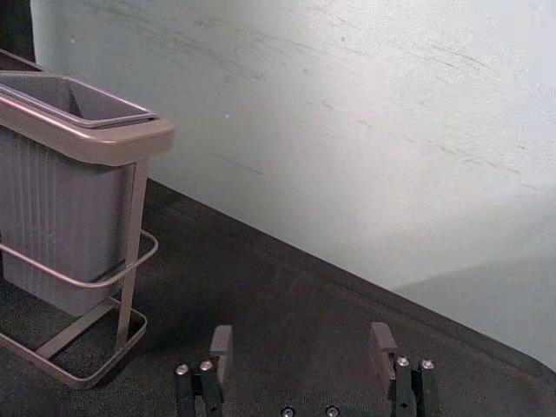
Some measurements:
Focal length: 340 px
depth of the surface at 408,327 - 36.1 cm.
depth of the surface at 285,346 - 29.2 cm.
depth of the surface at 360,372 - 29.6 cm.
depth of the surface at 493,230 - 63.0 cm.
depth of the surface at 517,333 - 68.7 cm.
depth of the surface at 101,294 - 20.1 cm.
the surface at 160,256 camera distance - 33.8 cm.
